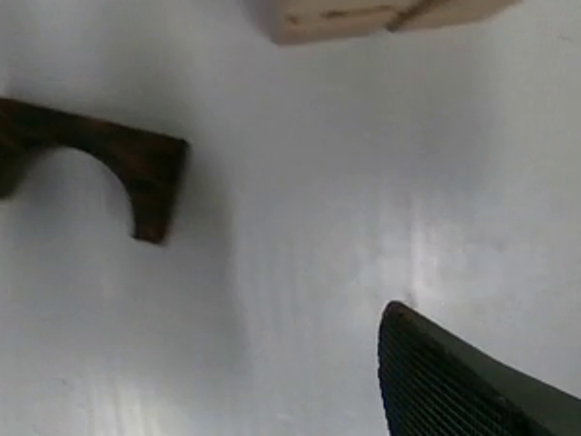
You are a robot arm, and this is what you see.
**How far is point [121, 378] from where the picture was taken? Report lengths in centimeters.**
Around 23.4 cm.

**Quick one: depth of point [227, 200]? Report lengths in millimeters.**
About 234 mm.

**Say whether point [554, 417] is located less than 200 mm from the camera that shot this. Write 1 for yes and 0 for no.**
1

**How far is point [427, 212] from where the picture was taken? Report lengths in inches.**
Somewhere near 9.5 in.

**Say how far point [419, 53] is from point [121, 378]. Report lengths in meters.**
Estimated: 0.136 m.

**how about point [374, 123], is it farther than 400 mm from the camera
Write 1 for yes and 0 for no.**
0

